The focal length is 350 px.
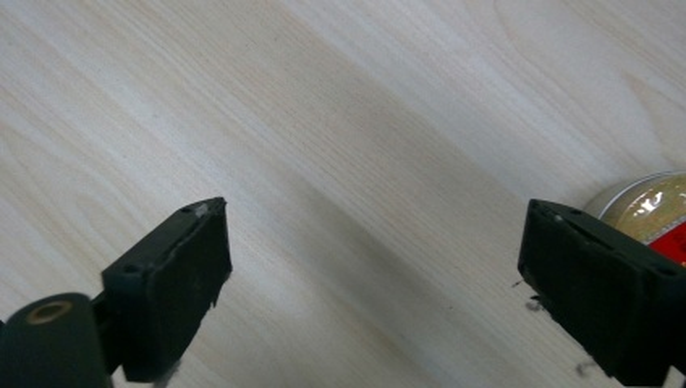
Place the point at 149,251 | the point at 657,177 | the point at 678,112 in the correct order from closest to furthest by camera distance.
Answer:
the point at 149,251
the point at 657,177
the point at 678,112

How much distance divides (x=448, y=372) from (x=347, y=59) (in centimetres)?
14.2

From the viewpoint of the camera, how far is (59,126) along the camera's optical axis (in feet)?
0.513

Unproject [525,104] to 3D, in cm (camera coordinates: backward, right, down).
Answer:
(-15.0, 7.8, -3.8)

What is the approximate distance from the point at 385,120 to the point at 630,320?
0.110m

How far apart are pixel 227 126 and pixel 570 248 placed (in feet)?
0.437

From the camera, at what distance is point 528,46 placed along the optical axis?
0.150 metres

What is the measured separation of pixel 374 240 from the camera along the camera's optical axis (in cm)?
15.1

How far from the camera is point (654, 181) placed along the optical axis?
0.126 metres

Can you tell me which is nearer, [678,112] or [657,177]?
[657,177]

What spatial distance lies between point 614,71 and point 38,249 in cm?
26.3

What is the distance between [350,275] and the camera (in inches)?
5.95

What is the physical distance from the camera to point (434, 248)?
150 mm

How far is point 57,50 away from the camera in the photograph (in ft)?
0.516

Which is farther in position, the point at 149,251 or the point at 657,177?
the point at 657,177

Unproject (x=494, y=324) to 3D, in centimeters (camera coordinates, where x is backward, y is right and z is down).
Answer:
(-14.9, 6.5, 5.6)

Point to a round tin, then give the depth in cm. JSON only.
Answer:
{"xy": [646, 207], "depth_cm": 12.5}

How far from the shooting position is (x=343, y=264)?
5.95 inches
